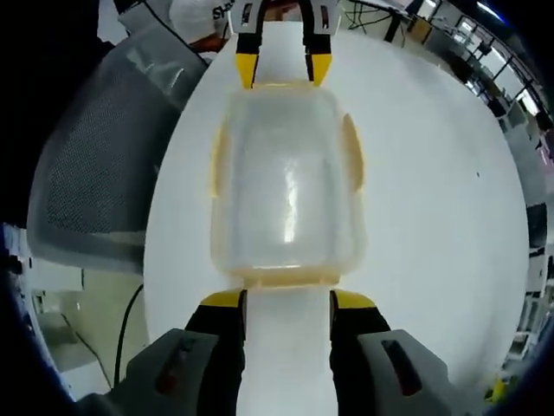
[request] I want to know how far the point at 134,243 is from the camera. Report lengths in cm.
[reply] 20.2 centimeters
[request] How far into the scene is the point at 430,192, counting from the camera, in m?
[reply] 0.208 meters
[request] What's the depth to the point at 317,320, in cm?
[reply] 17.1 centimeters
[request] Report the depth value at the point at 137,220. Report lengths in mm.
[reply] 216 millimeters
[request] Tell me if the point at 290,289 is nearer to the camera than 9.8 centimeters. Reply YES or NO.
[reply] NO
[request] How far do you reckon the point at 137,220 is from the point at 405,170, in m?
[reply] 0.403 meters
